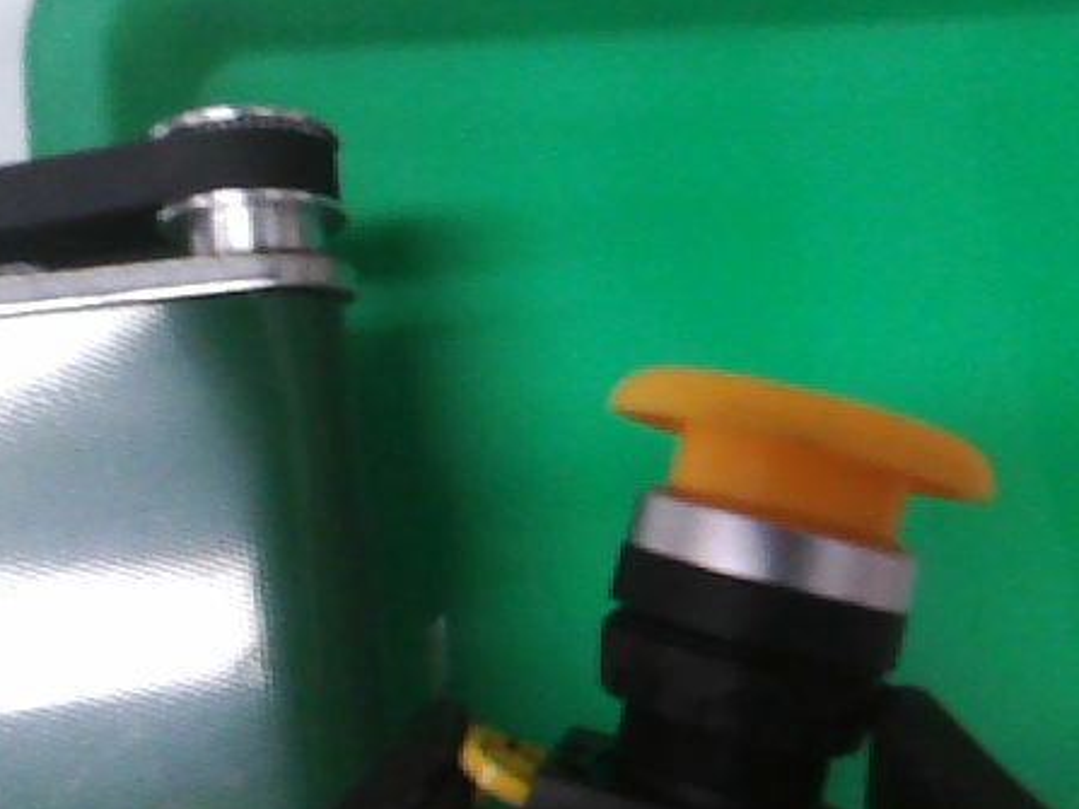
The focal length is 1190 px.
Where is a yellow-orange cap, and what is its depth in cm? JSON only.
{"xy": [800, 457], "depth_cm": 11.2}
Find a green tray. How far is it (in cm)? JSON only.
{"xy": [1007, 177], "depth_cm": 28.0}
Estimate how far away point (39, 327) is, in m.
0.170
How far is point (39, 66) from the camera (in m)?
0.208
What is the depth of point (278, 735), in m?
0.172
